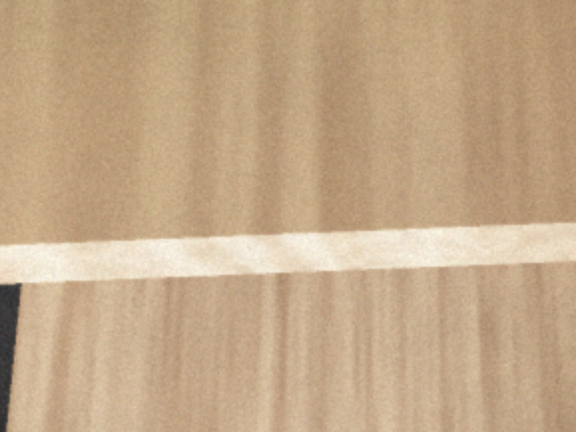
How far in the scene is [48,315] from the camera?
51.1cm

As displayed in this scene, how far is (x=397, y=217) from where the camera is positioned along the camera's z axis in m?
0.246

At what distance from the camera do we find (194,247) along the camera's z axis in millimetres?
252

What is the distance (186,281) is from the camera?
510 millimetres

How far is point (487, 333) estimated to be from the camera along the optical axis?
489 millimetres

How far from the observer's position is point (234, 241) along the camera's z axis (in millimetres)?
250
